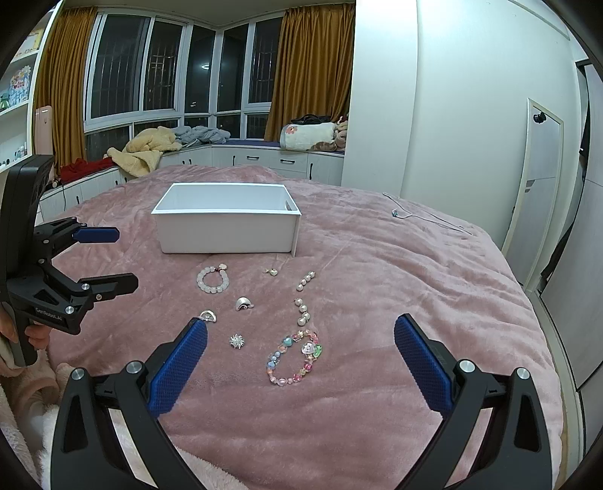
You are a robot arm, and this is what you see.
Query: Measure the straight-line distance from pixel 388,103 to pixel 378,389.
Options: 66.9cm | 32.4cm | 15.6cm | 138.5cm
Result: 138.5cm
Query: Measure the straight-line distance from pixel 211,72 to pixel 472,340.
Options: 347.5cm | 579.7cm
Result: 347.5cm
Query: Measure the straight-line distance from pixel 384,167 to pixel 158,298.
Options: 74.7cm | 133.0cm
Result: 133.0cm
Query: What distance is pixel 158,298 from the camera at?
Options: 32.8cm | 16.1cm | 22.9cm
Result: 32.8cm
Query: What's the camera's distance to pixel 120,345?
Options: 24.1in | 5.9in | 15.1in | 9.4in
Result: 9.4in
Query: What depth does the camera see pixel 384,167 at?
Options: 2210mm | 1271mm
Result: 1271mm
